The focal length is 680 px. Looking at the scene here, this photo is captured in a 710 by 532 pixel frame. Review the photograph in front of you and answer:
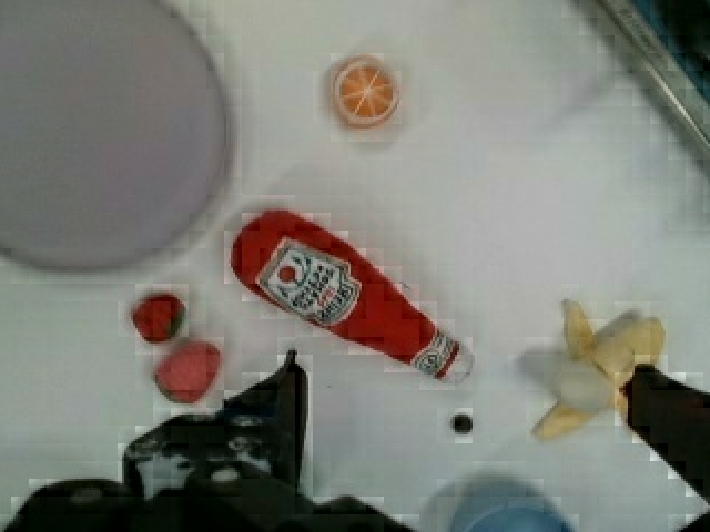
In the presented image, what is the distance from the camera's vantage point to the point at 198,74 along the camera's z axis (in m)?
0.56

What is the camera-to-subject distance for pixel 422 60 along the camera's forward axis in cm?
57.8

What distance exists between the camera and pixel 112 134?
54.3 cm

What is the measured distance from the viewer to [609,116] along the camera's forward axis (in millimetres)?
585

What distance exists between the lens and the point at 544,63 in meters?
0.58

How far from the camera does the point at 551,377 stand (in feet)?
1.88

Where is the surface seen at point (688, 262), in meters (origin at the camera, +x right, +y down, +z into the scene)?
(0.277, -0.003, 0.580)

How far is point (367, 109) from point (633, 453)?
35.9 centimetres

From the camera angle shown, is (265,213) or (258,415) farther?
(265,213)

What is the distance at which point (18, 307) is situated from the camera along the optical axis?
560 millimetres

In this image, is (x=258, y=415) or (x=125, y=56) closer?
(x=258, y=415)

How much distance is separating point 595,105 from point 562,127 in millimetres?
34

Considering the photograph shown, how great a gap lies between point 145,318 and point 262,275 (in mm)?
106

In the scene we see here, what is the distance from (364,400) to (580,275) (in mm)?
206

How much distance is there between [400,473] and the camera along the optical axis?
564 millimetres

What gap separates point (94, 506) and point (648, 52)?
0.61 metres

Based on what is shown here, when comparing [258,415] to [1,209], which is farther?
[1,209]

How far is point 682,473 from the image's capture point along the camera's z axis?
149 millimetres

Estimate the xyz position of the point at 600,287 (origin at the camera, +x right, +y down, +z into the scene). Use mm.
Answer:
(203, 17, 577)

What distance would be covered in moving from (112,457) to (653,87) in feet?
1.79

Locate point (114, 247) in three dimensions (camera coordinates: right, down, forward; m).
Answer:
(-0.197, -0.016, 0.556)
